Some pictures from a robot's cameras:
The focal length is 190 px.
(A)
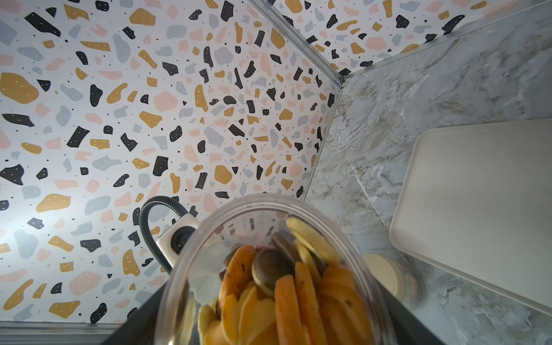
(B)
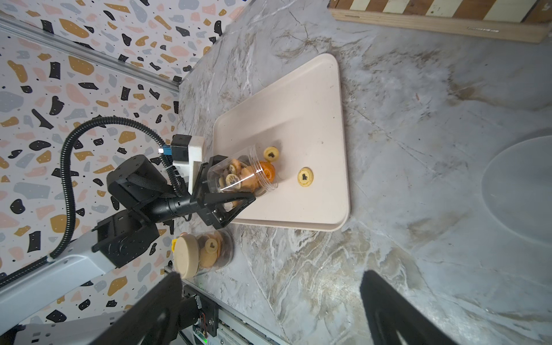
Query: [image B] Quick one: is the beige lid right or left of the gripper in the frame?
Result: left
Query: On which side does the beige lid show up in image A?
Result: right
